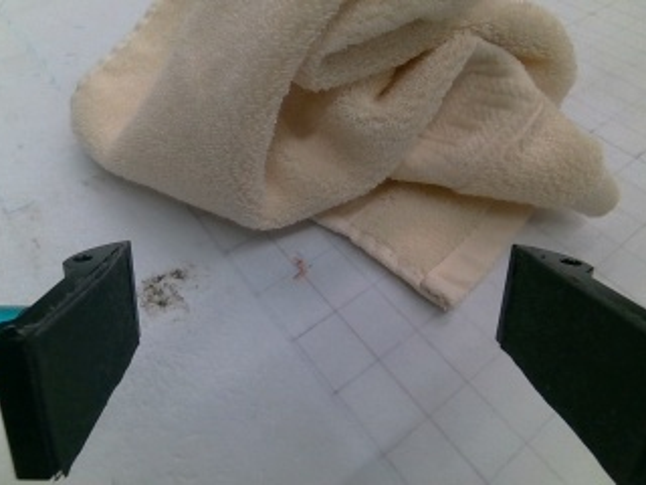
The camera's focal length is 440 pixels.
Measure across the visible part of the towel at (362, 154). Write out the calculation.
True size ≈ 21.2 cm
Opposite edges: (89, 154), (600, 154)
Apparent size = 600 − 89 = 511 px
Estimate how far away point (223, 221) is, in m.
0.194
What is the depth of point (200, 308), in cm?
16.8
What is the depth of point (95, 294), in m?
0.081
